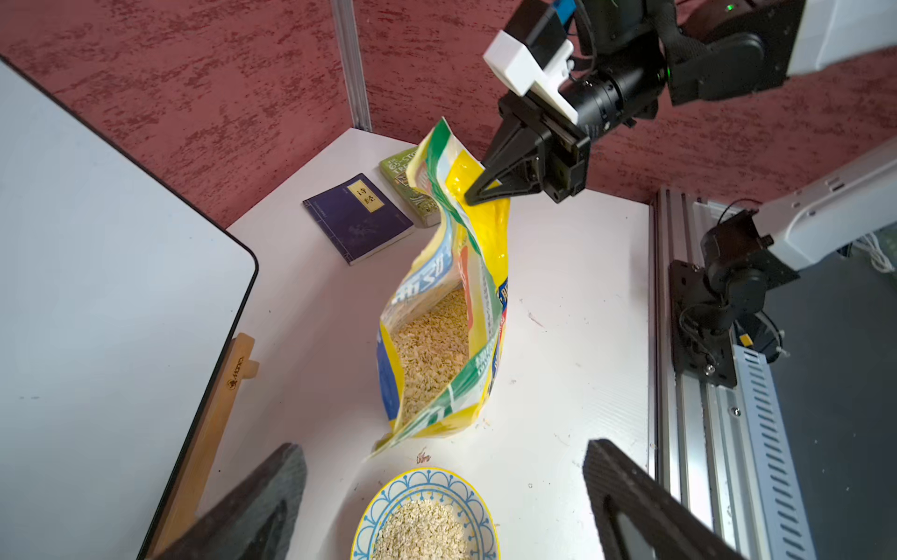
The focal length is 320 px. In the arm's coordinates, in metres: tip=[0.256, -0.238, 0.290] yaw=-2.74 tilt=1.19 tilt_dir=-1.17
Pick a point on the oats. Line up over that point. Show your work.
Oats: at (423, 529)
Going straight down, the gripper lands at: (442, 531)
Offset right in the image: about -0.017 m
Offset up in the image: about 0.001 m
Image right, in the arm's axes = (cos(yaw), sin(yaw)) = (cos(-2.74), sin(-2.74)) = (-0.920, -0.391)
Image up, in the arm's axes = (-sin(yaw), cos(yaw)) = (0.391, -0.920)
Move = offset right * image right + offset up * image up = -0.017 * (-0.920, -0.391) + 0.001 * (0.391, -0.920) = (0.016, 0.006) m
New position = tip + move = (0.256, -0.238) + (0.016, 0.006) = (0.272, -0.232) m
Length of the move = sqrt(0.016^2 + 0.006^2) = 0.017 m
Lined up before the move (within 0.02 m)? 0.017 < 0.02, so yes
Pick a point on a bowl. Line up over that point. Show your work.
Bowl: at (387, 493)
Going straight down, the gripper lands at: (442, 531)
Offset right in the image: about -0.050 m
Offset up in the image: about 0.025 m
Image right, in the arm's axes = (cos(yaw), sin(yaw)) = (cos(-2.74), sin(-2.74)) = (-0.920, -0.391)
Image up, in the arm's axes = (-sin(yaw), cos(yaw)) = (0.391, -0.920)
Move = offset right * image right + offset up * image up = -0.050 * (-0.920, -0.391) + 0.025 * (0.391, -0.920) = (0.056, -0.003) m
New position = tip + move = (0.256, -0.238) + (0.056, -0.003) = (0.312, -0.241) m
Length of the move = sqrt(0.056^2 + (-0.003)^2) = 0.056 m
Lined up before the move (within 0.02 m)? 0.056 >= 0.02, so no
